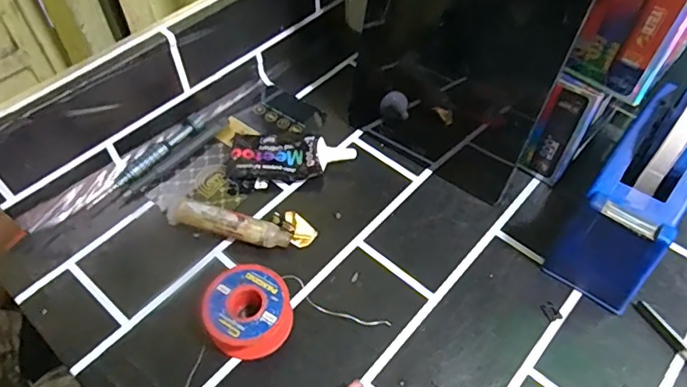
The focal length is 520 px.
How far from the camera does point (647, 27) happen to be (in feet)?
0.98

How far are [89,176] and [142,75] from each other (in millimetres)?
88

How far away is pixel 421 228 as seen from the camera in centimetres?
39.4

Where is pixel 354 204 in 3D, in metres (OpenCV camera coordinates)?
(0.009, 0.009, 0.407)

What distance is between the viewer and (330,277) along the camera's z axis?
1.215 feet

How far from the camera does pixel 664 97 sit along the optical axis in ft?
1.23

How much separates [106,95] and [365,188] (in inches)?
8.04

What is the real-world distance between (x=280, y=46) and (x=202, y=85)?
8.8 centimetres

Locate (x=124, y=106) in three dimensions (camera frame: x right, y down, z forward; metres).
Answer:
(-0.165, -0.065, 0.393)

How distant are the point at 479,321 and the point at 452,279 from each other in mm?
34

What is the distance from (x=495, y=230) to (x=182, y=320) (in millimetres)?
234

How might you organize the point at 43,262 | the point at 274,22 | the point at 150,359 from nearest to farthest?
1. the point at 150,359
2. the point at 43,262
3. the point at 274,22

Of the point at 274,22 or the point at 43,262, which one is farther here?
the point at 274,22

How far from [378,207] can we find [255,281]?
11.6 centimetres

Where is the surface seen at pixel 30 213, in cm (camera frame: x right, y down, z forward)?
(-22.7, 1.4, 38.0)

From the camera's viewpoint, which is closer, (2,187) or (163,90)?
(2,187)

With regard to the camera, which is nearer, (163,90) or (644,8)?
(644,8)

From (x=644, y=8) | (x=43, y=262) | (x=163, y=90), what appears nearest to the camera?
(x=644, y=8)

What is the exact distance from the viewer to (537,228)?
39.5 centimetres

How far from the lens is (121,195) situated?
40.4 centimetres

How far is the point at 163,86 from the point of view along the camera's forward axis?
0.41 metres

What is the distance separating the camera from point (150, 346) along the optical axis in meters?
0.34

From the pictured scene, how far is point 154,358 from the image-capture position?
336 millimetres
